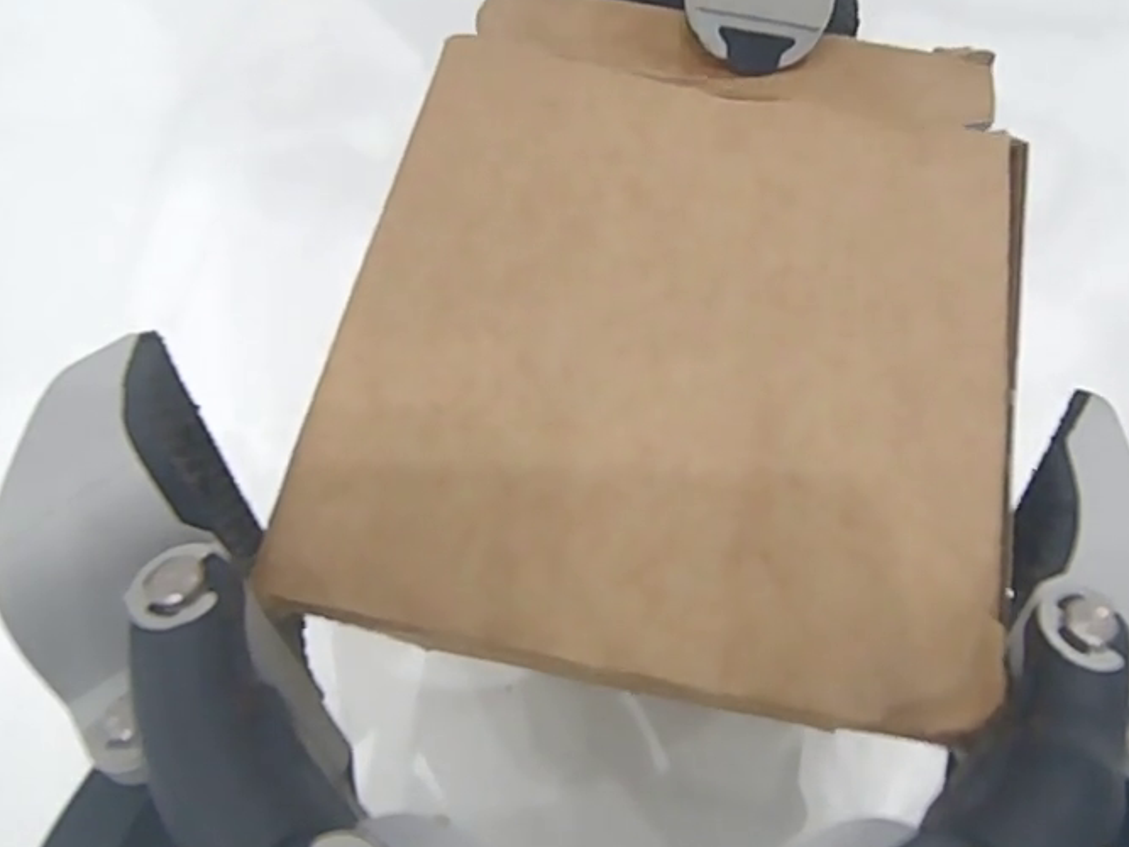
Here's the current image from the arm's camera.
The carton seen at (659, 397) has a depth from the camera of 0.10 metres.
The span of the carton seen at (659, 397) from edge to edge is 0.08 metres.
